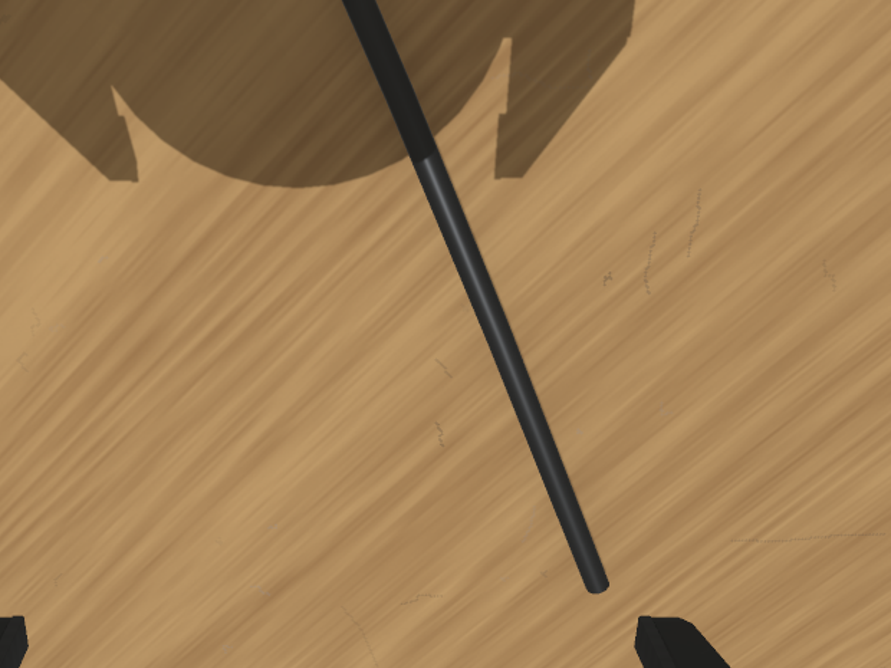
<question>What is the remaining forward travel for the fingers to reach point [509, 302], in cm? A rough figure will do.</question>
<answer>Point [509, 302]: 11 centimetres.</answer>
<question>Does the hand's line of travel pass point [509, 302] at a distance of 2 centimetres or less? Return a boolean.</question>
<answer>False</answer>
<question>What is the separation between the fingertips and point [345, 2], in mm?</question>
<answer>roughly 122 millimetres</answer>
